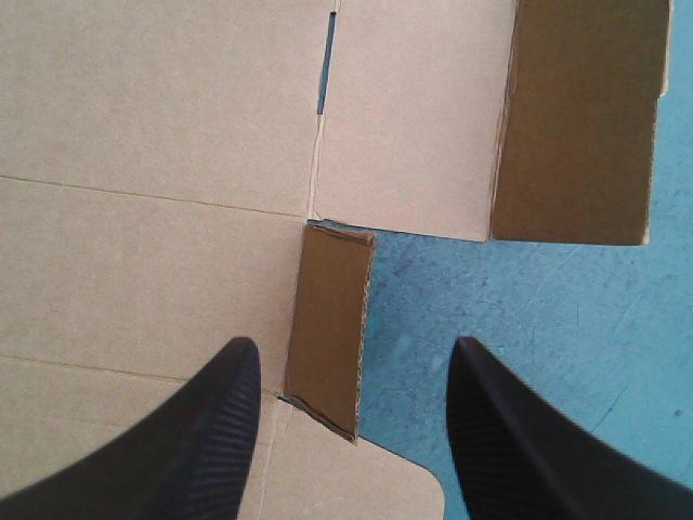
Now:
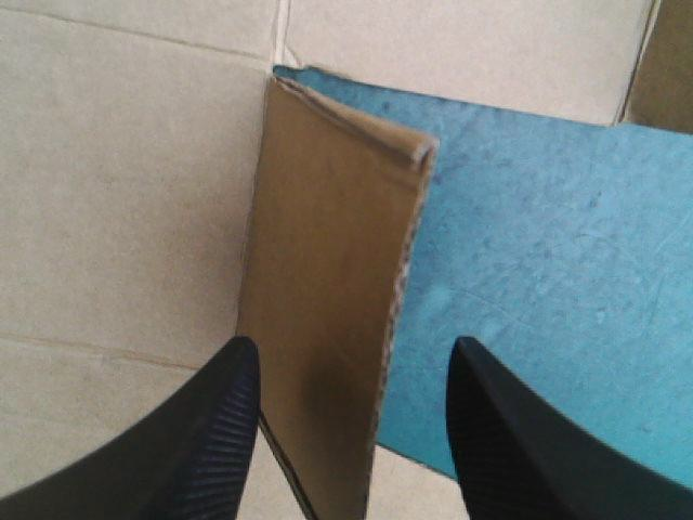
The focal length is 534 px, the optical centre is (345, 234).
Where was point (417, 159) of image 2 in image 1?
[369, 240]
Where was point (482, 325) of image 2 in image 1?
[432, 359]
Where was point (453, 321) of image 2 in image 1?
[414, 357]
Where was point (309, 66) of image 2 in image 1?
[325, 219]
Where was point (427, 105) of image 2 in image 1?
[387, 235]
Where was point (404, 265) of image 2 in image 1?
[363, 282]
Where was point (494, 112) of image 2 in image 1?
[422, 237]
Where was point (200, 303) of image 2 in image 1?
[267, 352]
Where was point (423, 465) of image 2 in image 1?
[406, 459]
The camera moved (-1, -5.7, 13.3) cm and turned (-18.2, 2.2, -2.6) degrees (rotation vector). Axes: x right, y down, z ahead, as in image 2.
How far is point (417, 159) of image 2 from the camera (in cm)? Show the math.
Match in image 1: (369, 240)
Lens distortion: small
Corrected for the turn = (369, 240) rotated by (18.2, -2.2, 2.6) degrees = (353, 66)
Parallax in y = 66 - 159 = -93 px
Pixels from centre = 66 - 234 = -168 px
Depth = (focal length * move down - pixels from centre * move ahead) / parallax = (534 * (-5.7) - (-168) * 13.3) / (-93) = (-3043.8 - (-2234.4)) / (-93) = -809.4 / (-93) = 8.7 cm
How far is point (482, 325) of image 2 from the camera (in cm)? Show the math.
Match in image 1: (432, 359)
Lens distortion: small
Corrected for the turn = (432, 359) rotated by (18.2, -2.2, 2.6) degrees = (407, 190)
Parallax in y = 190 - 325 = -135 px
Pixels from centre = 190 - 234 = -44 px
Depth = (focal length * move down - pixels from centre * move ahead) / parallax = (534 * (-5.7) - (-44) * 13.3) / (-135) = (-3043.8 - (-585.2)) / (-135) = -2458.6 / (-135) = 18.2 cm
